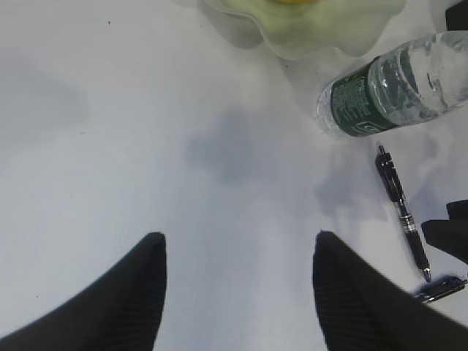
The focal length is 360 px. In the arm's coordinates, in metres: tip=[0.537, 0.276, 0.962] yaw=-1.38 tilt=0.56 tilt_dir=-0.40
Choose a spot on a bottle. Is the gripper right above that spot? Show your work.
Bottle: at (413, 84)
Where the gripper would land: (163, 221)
Error right in the image ~ 0.154 m
Error up in the image ~ 0.100 m
Image right, in the arm's axes = (cos(yaw), sin(yaw)) = (cos(-1.38), sin(-1.38)) = (0.190, -0.982)
Image up, in the arm's axes = (-sin(yaw), cos(yaw)) = (0.982, 0.190)
Move = error right * image right + error up * image up = 0.154 * (0.190, -0.982) + 0.100 * (0.982, 0.190) = (0.127, -0.132) m
New position = tip + move = (0.537, 0.276) + (0.127, -0.132) = (0.664, 0.144) m
Distance to move = sqrt(0.127**2 + (-0.132)**2) = 0.183 m
Lined up (within 0.02 m)? 0.183 >= 0.02, so no
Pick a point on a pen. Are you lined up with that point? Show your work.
Pen: at (385, 167)
Where the gripper would land: (163, 221)
Error right in the image ~ 0.220 m
Error up in the image ~ 0.051 m
Image right, in the arm's axes = (cos(yaw), sin(yaw)) = (cos(-1.38), sin(-1.38)) = (0.190, -0.982)
Image up, in the arm's axes = (-sin(yaw), cos(yaw)) = (0.982, 0.190)
Move = error right * image right + error up * image up = 0.220 * (0.190, -0.982) + 0.051 * (0.982, 0.190) = (0.092, -0.206) m
New position = tip + move = (0.537, 0.276) + (0.092, -0.206) = (0.629, 0.070) m
Distance to move = sqrt(0.092**2 + (-0.206)**2) = 0.226 m
Lined up (within 0.02 m)? 0.226 >= 0.02, so no
